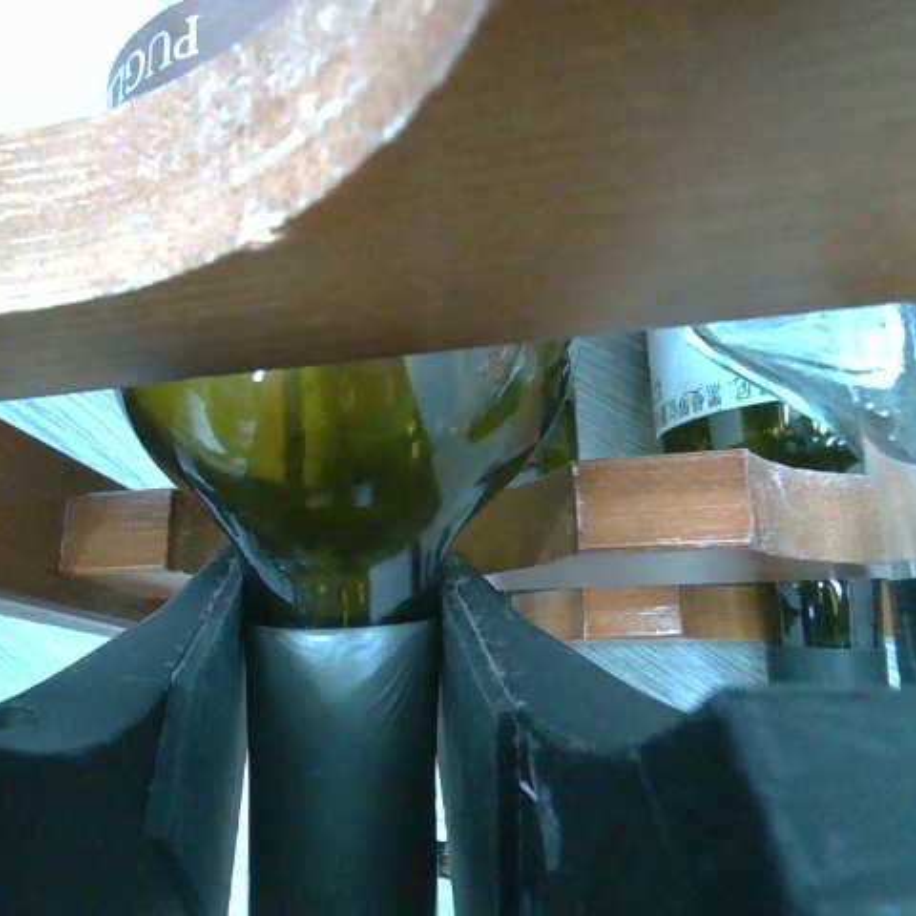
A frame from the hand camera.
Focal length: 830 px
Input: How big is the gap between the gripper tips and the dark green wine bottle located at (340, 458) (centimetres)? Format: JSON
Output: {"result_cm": 5.8}
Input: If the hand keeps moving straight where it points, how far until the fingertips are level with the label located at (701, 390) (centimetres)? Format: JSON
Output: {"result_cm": 7.4}
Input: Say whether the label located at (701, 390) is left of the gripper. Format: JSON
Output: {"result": false}
